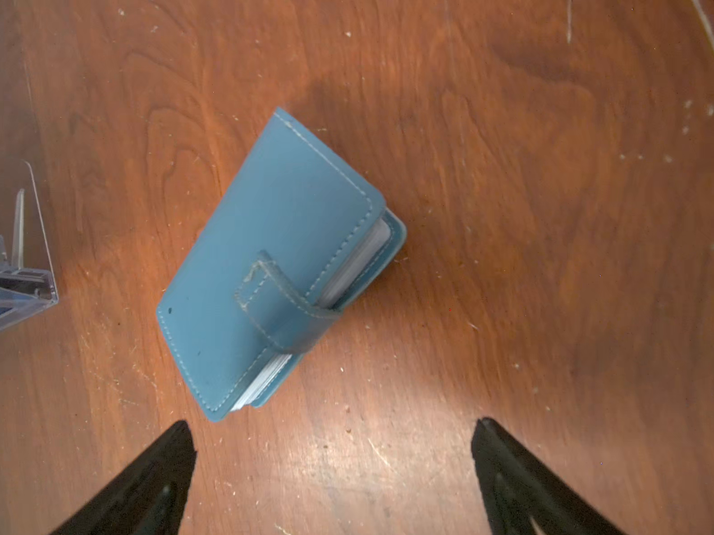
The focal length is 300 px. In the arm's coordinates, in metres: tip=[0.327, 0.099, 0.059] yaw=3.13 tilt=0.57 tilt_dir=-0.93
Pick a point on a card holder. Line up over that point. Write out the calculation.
Card holder: pixel (274, 262)
Where the gripper would land: (367, 379)
Offset right in the image ≈ -0.024 m
Offset up in the image ≈ 0.051 m
Image right, in the arm's axes = (cos(yaw), sin(yaw)) = (cos(3.13), sin(3.13)) = (-1.000, 0.012)
Image up, in the arm's axes = (-sin(yaw), cos(yaw)) = (-0.012, -1.000)
Move = offset right · image right + offset up · image up = -0.024 · (-1.000, 0.012) + 0.051 · (-0.012, -1.000) = (0.023, -0.051) m
New position = tip + move = (0.327, 0.099) + (0.023, -0.051) = (0.350, 0.048) m
Distance to move = √(0.023² + (-0.051)²) = 0.056 m
Already lined up (within 0.02 m)? 0.056 ≥ 0.02, so no
